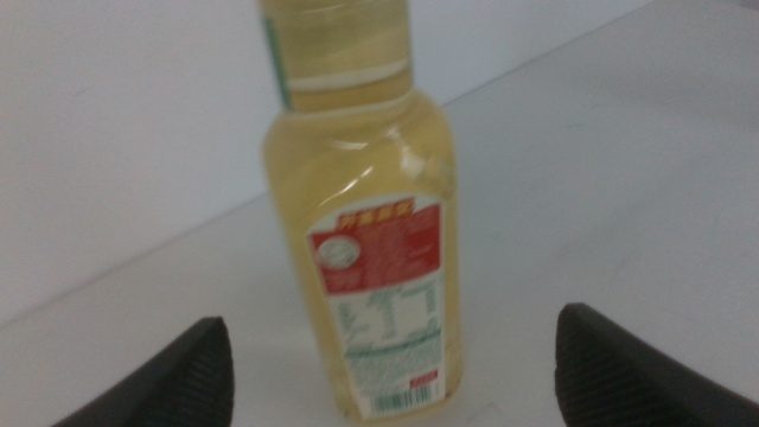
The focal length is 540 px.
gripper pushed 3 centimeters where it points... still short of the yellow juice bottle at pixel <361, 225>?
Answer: Yes
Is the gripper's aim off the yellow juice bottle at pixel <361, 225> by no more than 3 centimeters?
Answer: Yes
